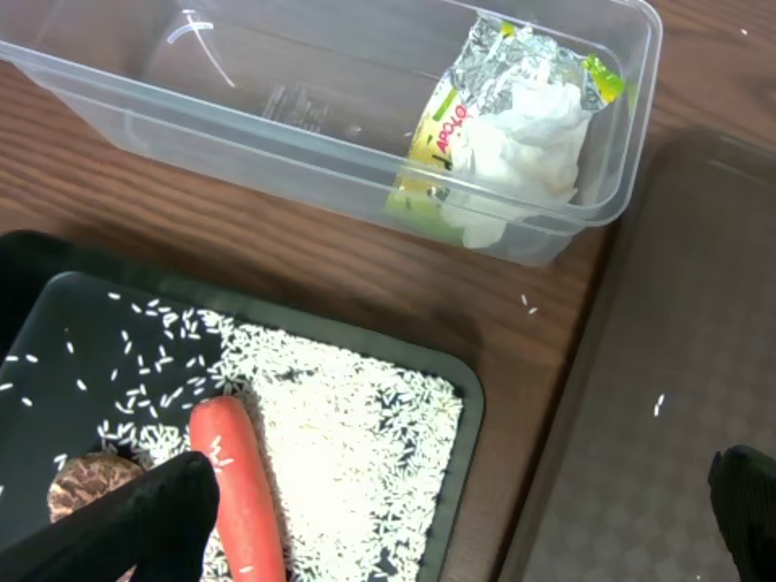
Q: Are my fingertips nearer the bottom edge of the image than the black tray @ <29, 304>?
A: yes
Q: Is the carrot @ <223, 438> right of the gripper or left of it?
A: left
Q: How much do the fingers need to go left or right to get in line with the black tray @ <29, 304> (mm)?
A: 244 left
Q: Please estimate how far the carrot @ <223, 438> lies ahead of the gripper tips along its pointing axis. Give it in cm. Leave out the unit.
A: 12.7
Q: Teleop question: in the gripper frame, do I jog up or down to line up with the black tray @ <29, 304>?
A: down
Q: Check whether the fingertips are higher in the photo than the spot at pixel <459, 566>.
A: yes
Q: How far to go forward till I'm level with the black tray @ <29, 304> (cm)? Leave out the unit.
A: 18.6
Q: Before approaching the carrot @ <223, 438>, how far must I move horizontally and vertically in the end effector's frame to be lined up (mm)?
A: 118 left, then 105 down
